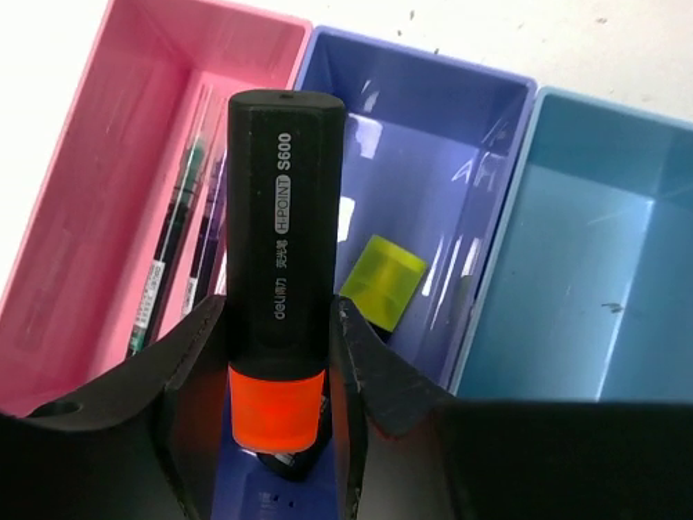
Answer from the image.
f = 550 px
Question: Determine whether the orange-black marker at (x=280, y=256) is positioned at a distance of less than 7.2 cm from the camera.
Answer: no

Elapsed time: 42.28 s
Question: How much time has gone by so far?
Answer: So far, 42.28 s have gone by.

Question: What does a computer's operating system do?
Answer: An operating system manages the computer's hardware and lets other programs run on it.

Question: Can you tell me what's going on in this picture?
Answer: A dark gripper is holding a highlighter over a row of coloured trays, some of which have pens or markers in them.

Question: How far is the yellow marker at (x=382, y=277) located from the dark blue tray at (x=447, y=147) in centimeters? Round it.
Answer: About 7 cm apart.

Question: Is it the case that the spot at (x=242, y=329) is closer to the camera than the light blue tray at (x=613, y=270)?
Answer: yes

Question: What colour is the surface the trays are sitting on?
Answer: The surface under the trays is white.

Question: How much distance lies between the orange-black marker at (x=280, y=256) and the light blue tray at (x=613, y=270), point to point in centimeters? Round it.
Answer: That's roughly 17 cm.

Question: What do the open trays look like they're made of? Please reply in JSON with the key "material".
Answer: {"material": "plastic"}

